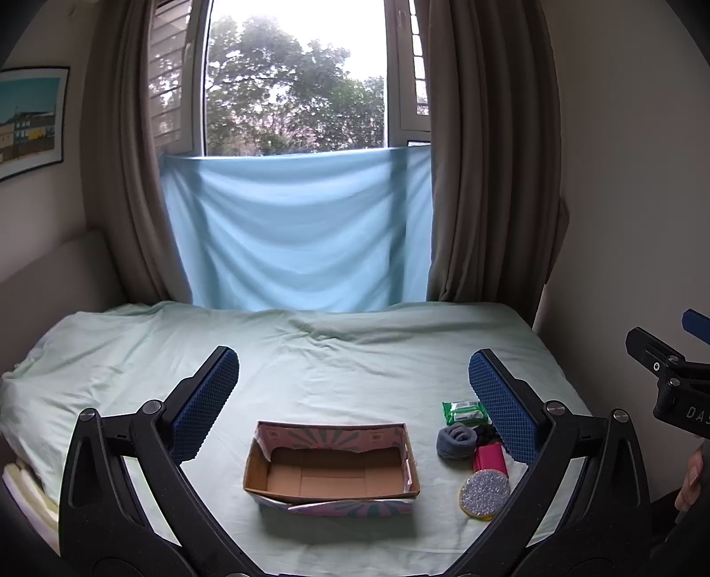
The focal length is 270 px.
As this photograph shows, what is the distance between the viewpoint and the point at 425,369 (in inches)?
29.14

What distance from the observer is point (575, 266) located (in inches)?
29.72

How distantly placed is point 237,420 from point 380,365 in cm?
42.9

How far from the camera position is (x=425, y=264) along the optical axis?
3.738 ft

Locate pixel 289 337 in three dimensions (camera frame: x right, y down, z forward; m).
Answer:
(-0.214, 0.208, 0.879)

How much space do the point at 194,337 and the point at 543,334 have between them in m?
1.382

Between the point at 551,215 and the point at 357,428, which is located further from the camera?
the point at 551,215

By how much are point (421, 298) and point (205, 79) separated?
148.2 cm

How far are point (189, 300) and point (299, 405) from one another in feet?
2.841

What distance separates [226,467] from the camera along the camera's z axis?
44.1cm

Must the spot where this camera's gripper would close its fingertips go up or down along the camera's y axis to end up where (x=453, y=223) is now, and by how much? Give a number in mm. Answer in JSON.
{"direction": "up", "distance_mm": 212}

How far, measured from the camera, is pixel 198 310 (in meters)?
0.985

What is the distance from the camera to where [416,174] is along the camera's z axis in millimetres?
1040

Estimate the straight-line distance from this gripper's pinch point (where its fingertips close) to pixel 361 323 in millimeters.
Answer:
780

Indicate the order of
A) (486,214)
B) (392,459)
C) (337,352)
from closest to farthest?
(392,459) → (337,352) → (486,214)

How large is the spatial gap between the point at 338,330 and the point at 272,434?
0.438 metres

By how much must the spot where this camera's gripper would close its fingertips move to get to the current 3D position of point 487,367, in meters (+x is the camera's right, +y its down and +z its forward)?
(0.054, 0.003, -0.033)

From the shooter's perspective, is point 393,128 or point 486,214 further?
point 393,128

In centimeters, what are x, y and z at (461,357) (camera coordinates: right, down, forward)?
(33.1, 25.3, 77.6)

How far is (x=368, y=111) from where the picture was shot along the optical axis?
39.69 inches

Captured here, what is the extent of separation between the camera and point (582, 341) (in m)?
0.696

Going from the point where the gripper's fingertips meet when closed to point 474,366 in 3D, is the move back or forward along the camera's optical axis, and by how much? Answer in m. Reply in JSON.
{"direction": "back", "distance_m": 0.022}

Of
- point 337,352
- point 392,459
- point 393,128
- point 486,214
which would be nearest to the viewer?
point 392,459

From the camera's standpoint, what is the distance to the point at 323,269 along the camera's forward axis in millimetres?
1171

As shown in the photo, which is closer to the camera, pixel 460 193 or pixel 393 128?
pixel 460 193

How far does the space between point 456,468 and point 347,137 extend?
1.184 metres

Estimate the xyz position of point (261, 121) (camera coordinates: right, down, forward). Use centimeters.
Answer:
(-40.7, -67.4, 101.2)
